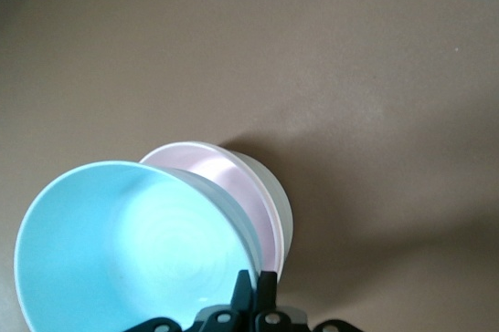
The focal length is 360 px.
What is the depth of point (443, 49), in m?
0.198
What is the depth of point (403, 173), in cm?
21.4
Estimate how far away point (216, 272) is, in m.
0.195
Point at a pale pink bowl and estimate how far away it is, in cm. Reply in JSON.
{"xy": [233, 179], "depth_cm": 23.0}
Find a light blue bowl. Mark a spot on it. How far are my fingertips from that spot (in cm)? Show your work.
Where the fingertips would meet: pixel (259, 292), depth ~ 16.4 cm
Light blue bowl: pixel (126, 254), depth ~ 19.9 cm
Forward = object depth - fingertip depth = 19.9 - 16.4 = 3.5 cm
Right of the fingertips ~ -7.8 cm
Down from the fingertips ~ -0.8 cm
Total distance = sqrt(forward**2 + right**2 + down**2) = sqrt(3.5**2 + (-7.8)**2 + (-0.8)**2) = 8.6 cm
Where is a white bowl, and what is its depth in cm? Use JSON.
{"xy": [273, 188], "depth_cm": 23.0}
